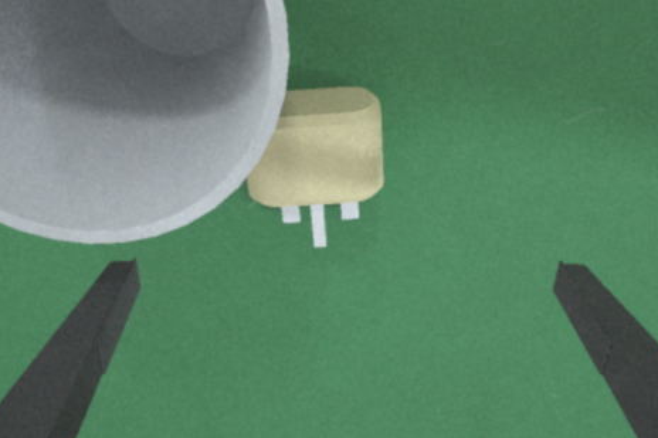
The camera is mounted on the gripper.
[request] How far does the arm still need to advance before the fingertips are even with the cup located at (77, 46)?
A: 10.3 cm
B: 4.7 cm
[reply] B
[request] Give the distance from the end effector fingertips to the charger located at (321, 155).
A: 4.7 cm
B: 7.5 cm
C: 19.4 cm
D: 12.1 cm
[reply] A
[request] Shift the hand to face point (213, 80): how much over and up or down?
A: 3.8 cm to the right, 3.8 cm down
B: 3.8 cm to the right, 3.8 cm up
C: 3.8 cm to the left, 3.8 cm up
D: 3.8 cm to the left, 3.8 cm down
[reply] C
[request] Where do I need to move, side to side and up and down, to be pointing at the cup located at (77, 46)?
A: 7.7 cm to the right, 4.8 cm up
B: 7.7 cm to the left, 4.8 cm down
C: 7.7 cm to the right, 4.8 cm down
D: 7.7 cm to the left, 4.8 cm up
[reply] D
